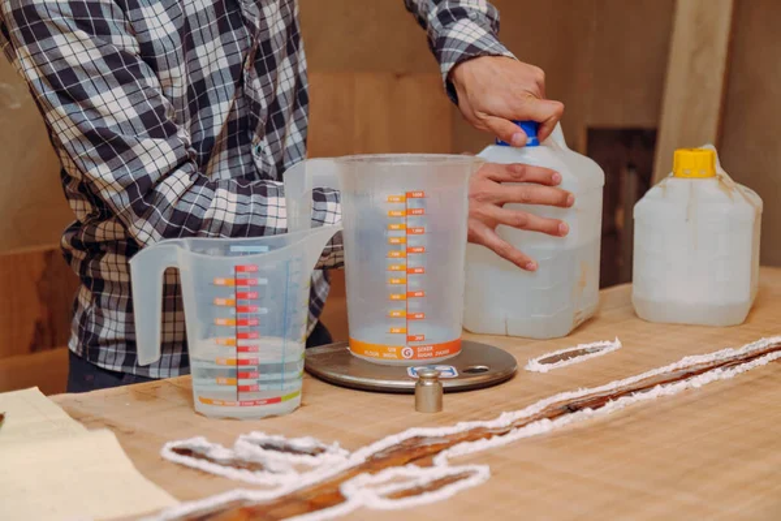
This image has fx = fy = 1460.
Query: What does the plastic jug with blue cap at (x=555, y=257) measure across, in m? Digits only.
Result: 0.14
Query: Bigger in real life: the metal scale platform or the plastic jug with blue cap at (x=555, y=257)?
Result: plastic jug with blue cap
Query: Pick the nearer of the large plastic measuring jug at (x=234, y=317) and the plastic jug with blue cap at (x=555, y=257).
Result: large plastic measuring jug
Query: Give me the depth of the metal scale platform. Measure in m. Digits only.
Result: 1.36
